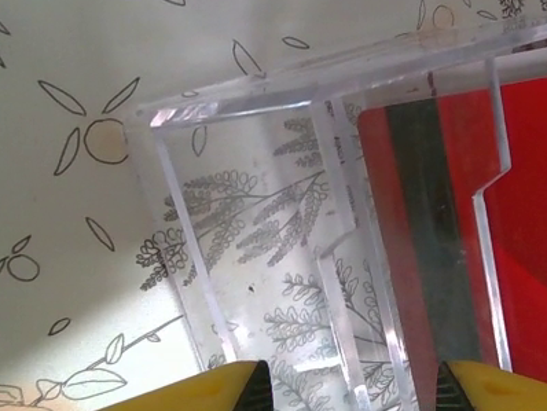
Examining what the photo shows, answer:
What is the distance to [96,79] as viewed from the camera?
0.11 meters

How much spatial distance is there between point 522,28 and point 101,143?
128 mm

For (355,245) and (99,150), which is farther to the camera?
(355,245)

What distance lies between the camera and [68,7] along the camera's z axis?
105mm

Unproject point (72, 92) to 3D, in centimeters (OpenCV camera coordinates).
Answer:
(-3.8, -2.2, 10.7)

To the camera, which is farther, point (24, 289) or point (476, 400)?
point (24, 289)

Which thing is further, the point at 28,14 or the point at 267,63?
the point at 267,63

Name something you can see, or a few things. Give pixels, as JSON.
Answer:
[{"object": "transparent plastic tray", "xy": [243, 147]}, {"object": "clear tray", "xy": [243, 103]}]

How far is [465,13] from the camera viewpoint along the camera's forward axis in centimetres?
15.2

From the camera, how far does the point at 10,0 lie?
3.95 inches

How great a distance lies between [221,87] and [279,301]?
2.09 inches

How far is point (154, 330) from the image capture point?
4.73 inches

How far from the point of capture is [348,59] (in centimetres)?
13.3

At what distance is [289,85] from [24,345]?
7.7cm

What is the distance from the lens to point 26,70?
103 mm

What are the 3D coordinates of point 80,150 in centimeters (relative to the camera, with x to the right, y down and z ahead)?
(-3.7, -1.1, 10.9)

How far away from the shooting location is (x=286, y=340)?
0.446ft

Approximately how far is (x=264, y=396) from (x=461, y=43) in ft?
0.35
